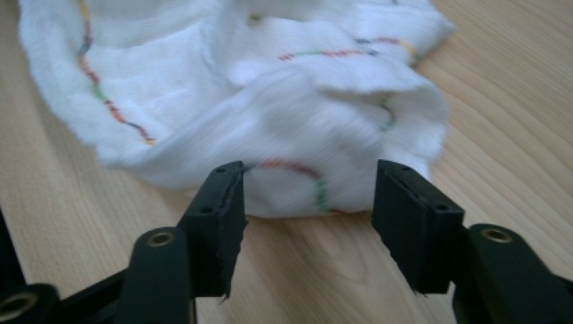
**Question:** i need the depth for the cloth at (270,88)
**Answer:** 10.1 centimetres

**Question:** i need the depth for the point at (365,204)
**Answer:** 12.4 centimetres

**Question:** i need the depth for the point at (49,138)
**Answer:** 15.4 centimetres

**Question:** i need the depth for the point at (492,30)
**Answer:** 20.0 centimetres

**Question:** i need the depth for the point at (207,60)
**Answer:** 15.4 centimetres

